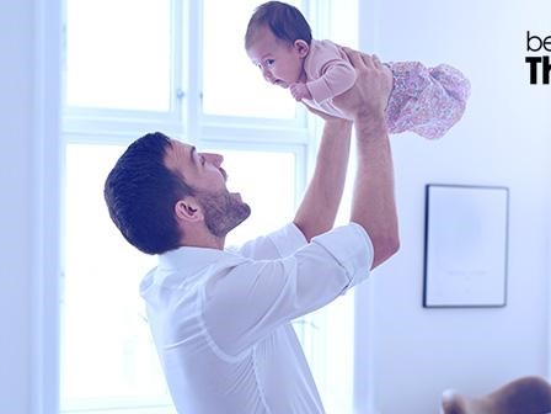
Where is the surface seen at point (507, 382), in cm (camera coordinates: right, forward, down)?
(107, 358, 81)

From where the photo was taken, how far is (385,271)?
11.1 ft

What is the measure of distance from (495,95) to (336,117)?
1993 mm

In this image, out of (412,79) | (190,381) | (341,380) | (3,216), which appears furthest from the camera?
(341,380)

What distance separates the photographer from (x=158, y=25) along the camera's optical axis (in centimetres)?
340

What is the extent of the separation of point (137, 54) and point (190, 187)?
1.95 m

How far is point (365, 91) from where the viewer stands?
4.93ft

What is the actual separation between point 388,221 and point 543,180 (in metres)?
2.50

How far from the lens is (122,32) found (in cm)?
337

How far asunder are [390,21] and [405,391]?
1.61m

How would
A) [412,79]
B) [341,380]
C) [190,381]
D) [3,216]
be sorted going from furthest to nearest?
[341,380]
[3,216]
[412,79]
[190,381]

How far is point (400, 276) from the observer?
11.2 feet

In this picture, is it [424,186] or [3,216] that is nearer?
[3,216]

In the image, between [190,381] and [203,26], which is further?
[203,26]

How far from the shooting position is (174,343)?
1.47 metres

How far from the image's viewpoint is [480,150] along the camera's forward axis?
355cm

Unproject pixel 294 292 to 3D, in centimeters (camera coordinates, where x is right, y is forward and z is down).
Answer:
(3, 135, 15)

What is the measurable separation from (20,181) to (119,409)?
1.09 metres

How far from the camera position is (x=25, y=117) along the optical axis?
2.89 m

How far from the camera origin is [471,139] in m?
3.53

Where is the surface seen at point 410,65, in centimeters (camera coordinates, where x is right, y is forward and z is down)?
(33, 189, -34)

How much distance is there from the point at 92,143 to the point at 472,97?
169cm

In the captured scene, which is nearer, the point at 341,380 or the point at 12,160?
the point at 12,160
